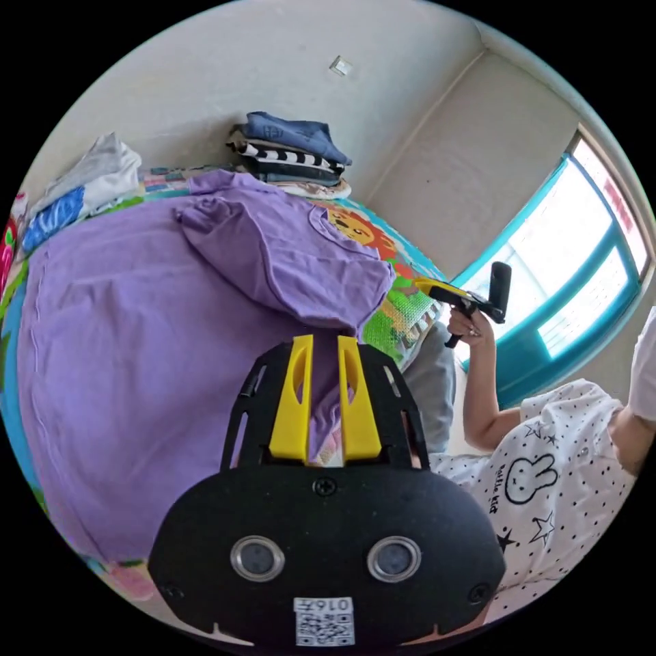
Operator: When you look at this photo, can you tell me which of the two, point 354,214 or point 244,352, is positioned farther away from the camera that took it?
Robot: point 354,214
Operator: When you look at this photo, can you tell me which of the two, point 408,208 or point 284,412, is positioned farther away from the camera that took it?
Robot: point 408,208
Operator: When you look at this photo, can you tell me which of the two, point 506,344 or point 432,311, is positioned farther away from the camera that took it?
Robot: point 506,344
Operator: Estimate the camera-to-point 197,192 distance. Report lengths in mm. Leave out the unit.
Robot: 381
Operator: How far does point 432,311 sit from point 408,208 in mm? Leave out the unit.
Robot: 1631
